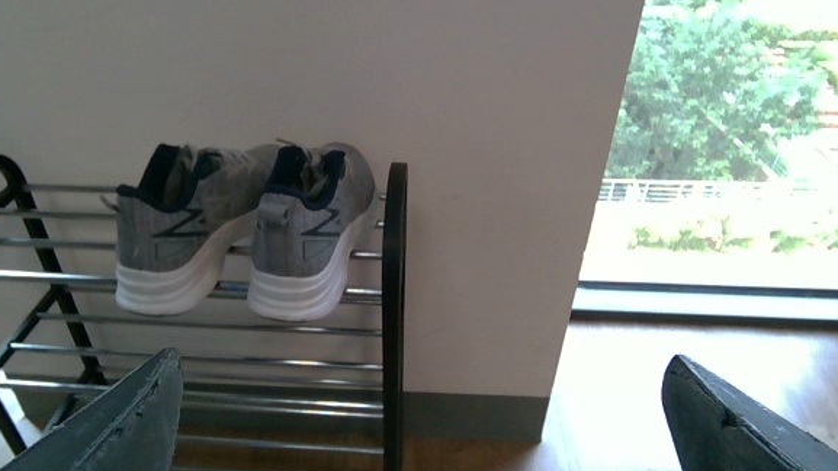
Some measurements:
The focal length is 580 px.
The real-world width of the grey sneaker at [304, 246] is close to 8 cm.
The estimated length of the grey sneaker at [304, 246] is 15 cm.
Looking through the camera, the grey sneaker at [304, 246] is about 45 cm away.
